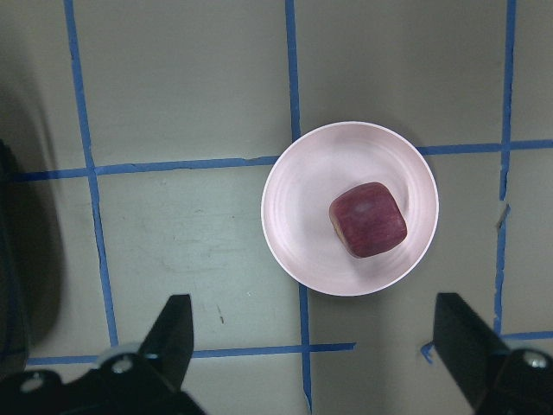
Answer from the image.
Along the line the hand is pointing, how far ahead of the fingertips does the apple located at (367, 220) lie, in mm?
237 mm.
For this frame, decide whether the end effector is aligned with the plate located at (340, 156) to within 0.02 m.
Nope.
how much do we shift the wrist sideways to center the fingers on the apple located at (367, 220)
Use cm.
Right 7 cm.
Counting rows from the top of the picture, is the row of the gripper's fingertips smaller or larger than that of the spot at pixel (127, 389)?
Smaller.
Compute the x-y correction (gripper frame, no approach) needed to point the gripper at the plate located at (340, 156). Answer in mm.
Right 46 mm and up 32 mm.
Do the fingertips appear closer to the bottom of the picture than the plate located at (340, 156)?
Yep.
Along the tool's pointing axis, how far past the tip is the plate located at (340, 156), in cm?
31 cm.
